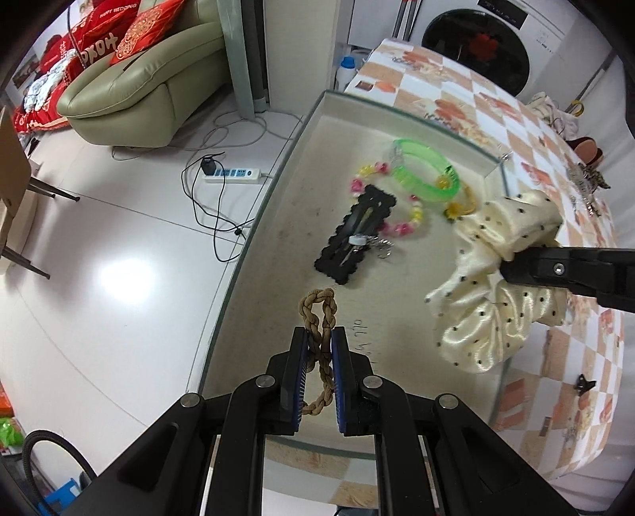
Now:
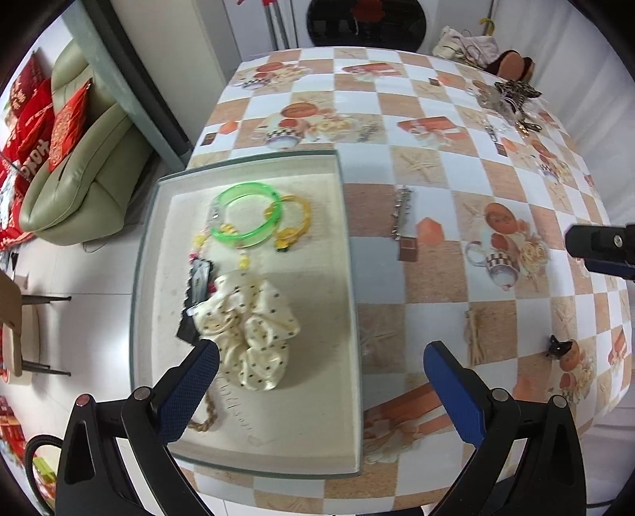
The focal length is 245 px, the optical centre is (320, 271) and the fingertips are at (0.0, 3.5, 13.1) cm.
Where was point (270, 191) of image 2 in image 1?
[446, 163]
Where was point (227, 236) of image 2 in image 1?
[415, 180]
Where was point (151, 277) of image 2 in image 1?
[284, 185]
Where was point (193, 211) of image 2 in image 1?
[353, 141]
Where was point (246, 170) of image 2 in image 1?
[416, 132]
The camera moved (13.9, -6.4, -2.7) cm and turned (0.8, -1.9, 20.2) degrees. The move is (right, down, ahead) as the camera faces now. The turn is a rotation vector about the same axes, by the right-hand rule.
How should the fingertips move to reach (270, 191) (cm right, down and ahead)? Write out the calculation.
Match in image 1: (446, 163)
Lens distortion: too large to triangulate
Depth: about 23.3 cm
Right of the camera: about -5.0 cm
Down from the camera: about -7.9 cm
Offset = (right, down, depth) - fingertips = (-5.0, -7.9, 23.3) - (0.0, 3.5, 13.1) = (-5.0, -11.4, 10.2) cm
Between the fingers? no
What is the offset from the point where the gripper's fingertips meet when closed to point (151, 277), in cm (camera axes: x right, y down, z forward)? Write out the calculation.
Match in image 1: (284, 185)
Lens distortion: too large to triangulate
Depth: about 22.1 cm
Right of the camera: about -18.4 cm
Down from the camera: about 0.7 cm
Offset = (right, down, depth) - fingertips = (-18.4, 0.7, 22.1) - (0.0, 3.5, 13.1) = (-18.4, -2.8, 9.0) cm
Between the fingers? no
